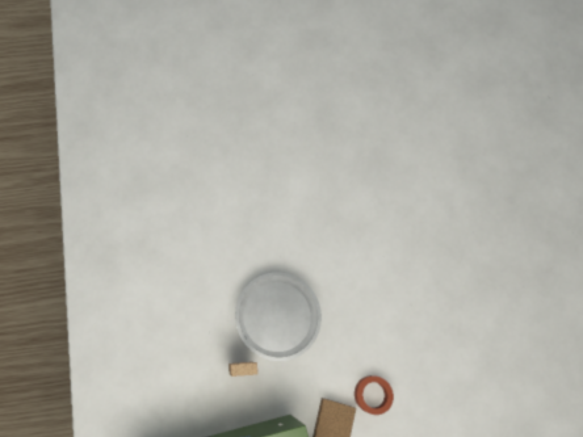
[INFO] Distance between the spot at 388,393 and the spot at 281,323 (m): 0.161 m
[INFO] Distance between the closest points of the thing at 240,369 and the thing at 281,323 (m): 0.010 m
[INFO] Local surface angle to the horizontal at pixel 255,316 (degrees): 0 deg
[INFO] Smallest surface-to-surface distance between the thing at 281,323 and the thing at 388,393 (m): 0.078 m
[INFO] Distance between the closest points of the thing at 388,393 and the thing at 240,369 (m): 0.135 m
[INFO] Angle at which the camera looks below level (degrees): 76 deg
